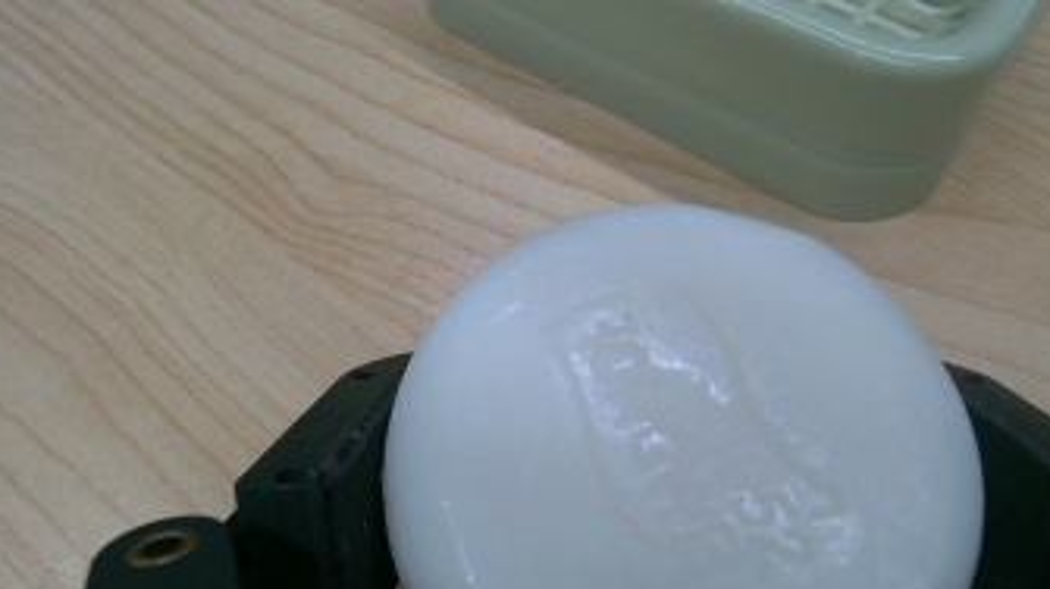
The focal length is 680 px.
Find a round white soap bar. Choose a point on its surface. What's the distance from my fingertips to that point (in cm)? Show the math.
Where the fingertips would meet: pixel (654, 415), depth ≈ 11.2 cm
Round white soap bar: pixel (681, 465), depth ≈ 6.6 cm
Ahead = object depth - fingertip depth = 6.6 - 11.2 = -4.6 cm
Right of the fingertips ≈ -0.1 cm
Down from the fingertips ≈ 0.2 cm
Straight-line distance = sqrt(ahead^2 + right^2 + down^2) = sqrt((-4.6)^2 + (-0.1)^2 + 0.2^2) = 4.6 cm
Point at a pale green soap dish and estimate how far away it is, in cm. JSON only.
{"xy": [819, 92], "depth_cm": 10.8}
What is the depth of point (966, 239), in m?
0.13
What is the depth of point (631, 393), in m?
0.07
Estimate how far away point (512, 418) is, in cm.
6.9
